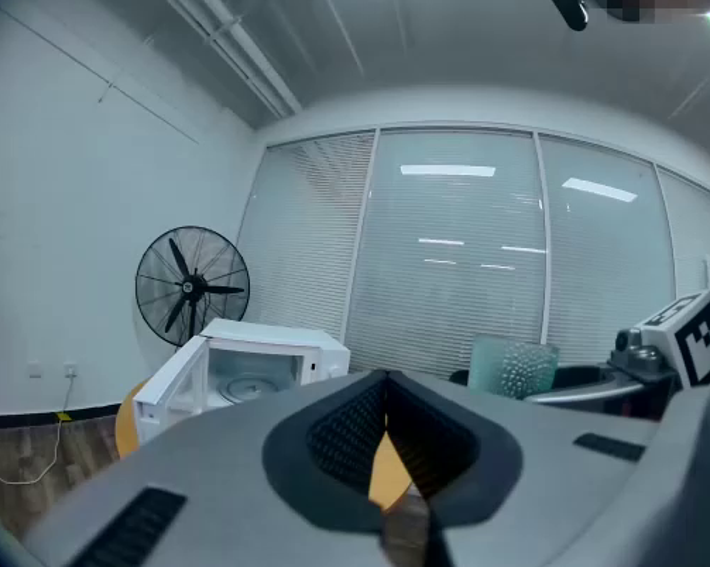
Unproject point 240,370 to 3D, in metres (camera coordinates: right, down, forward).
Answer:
(-0.448, 0.338, 0.769)

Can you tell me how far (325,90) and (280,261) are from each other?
1.651m

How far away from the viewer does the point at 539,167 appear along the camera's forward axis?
0.879 m

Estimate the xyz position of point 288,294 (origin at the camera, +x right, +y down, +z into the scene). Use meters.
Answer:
(-0.445, 0.073, 1.418)

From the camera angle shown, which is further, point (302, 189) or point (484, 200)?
point (302, 189)

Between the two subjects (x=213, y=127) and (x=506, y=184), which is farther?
(x=213, y=127)

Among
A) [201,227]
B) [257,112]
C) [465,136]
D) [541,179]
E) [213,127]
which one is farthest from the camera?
[257,112]

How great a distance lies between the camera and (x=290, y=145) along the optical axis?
1613 mm

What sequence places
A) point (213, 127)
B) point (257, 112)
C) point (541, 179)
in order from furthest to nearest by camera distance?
point (257, 112)
point (213, 127)
point (541, 179)

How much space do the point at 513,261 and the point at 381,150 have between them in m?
1.097

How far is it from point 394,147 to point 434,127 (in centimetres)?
30.8

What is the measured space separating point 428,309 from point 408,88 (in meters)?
1.694

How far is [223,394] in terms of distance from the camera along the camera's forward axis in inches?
23.32

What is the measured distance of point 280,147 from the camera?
165.7 centimetres

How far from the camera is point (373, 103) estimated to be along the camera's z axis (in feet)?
4.434

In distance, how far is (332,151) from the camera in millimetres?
1439

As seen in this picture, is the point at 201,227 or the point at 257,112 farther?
the point at 257,112

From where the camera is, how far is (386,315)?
45.69 inches

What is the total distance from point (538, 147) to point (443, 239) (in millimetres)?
895

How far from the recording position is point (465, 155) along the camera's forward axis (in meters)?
1.075

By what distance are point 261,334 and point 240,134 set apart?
79.44 inches

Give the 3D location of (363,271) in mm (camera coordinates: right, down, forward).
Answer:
(48, -70, 1236)

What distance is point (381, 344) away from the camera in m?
1.151
